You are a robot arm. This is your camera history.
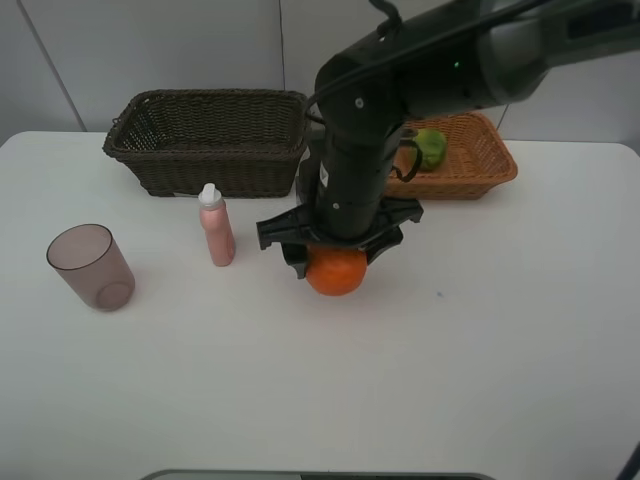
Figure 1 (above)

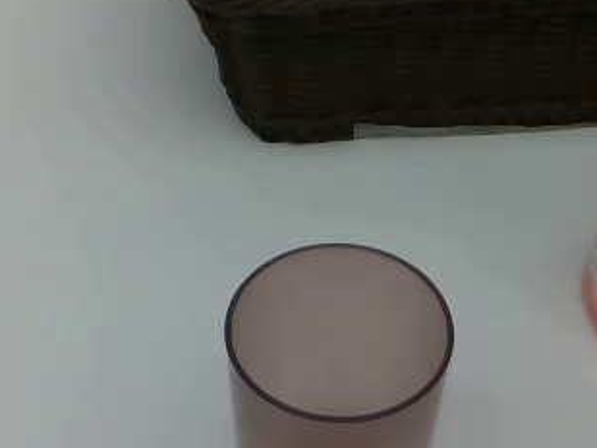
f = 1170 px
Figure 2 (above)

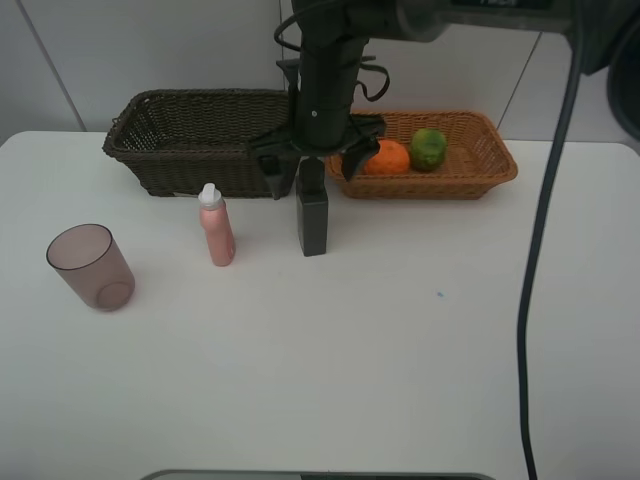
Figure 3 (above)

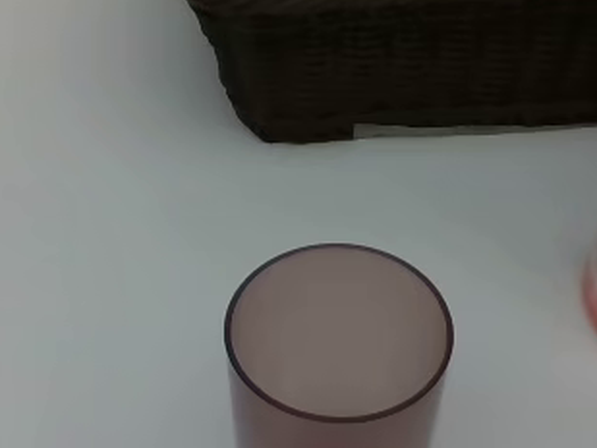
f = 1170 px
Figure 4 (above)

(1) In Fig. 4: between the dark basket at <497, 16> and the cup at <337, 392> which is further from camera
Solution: It's the dark basket.
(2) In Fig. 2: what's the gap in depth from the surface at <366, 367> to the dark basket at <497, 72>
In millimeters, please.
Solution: Just about 127 mm.
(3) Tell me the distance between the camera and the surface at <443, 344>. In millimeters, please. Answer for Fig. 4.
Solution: Roughly 353 mm.
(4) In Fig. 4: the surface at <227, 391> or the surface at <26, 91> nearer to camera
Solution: The surface at <227, 391>, it seems.
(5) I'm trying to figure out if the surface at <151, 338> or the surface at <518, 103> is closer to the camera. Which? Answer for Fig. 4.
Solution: That's the surface at <151, 338>.
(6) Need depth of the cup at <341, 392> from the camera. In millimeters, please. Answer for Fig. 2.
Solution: The camera is 410 mm from the cup at <341, 392>.
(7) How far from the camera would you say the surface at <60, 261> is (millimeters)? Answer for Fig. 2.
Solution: About 500 mm.
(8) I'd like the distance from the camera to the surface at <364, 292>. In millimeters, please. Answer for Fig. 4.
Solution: Estimated at 385 mm.
